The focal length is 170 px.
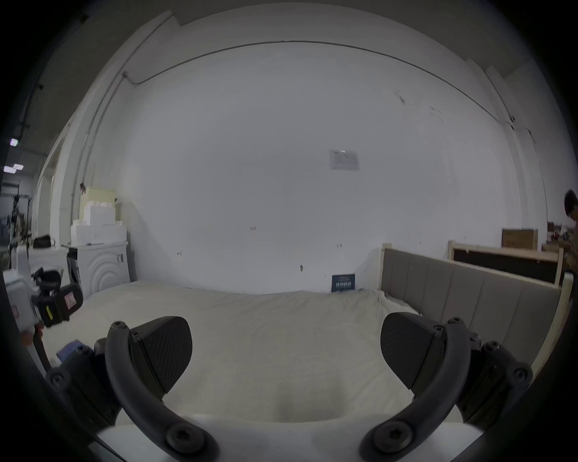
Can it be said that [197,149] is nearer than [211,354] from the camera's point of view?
No

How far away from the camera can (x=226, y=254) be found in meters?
1.192

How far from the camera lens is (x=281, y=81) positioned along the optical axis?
3.800ft

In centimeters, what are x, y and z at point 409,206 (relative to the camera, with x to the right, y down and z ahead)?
(97.1, -20.2, 115.7)

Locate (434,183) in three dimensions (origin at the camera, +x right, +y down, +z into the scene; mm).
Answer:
(1318, -431, 1141)

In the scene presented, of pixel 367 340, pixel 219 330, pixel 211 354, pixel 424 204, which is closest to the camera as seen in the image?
pixel 211 354

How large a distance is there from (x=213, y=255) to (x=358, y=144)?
1406 millimetres

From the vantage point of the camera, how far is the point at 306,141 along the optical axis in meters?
1.169

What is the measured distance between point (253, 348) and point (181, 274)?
1.007 m

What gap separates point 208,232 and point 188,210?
0.255 meters

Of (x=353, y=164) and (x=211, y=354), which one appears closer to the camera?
(x=211, y=354)

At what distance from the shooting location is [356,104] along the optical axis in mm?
1149

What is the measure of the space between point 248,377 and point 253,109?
167.0 centimetres

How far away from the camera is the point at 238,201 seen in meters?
1.188

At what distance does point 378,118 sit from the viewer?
3.761 feet

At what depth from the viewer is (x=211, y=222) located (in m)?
1.194

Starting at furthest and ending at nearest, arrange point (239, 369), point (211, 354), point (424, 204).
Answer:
1. point (424, 204)
2. point (211, 354)
3. point (239, 369)

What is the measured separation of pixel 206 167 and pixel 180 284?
0.986 metres

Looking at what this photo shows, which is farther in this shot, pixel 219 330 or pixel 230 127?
pixel 230 127

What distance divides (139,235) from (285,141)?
156.0cm

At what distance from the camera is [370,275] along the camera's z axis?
1171 millimetres

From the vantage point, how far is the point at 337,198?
3.845 ft

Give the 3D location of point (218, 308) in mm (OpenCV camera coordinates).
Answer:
(-398, 435, 848)
